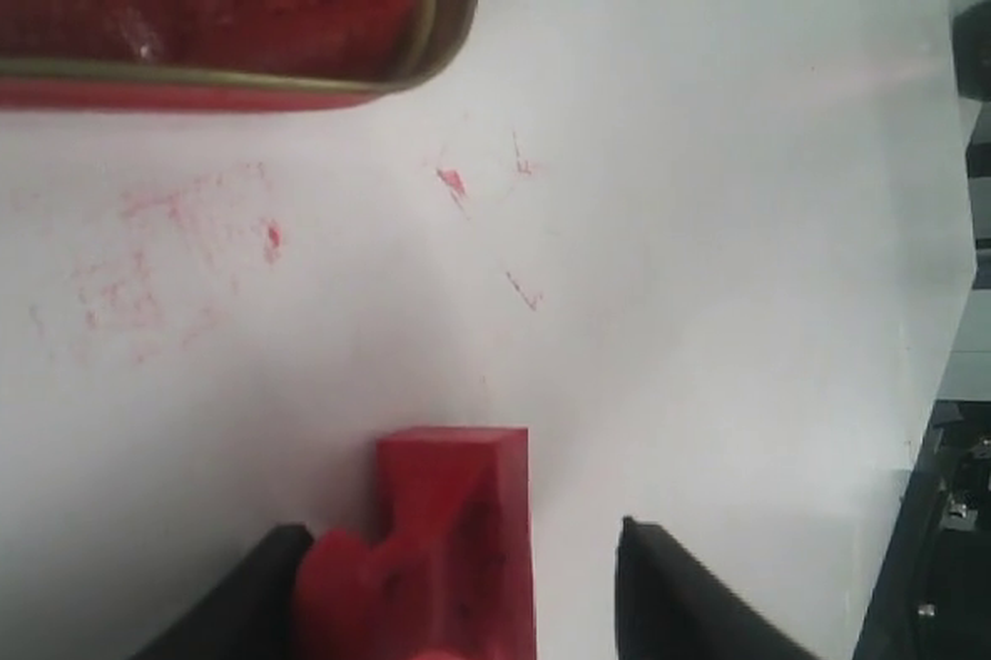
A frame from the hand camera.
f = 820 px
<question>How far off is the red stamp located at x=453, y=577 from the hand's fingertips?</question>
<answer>0.1 inches</answer>
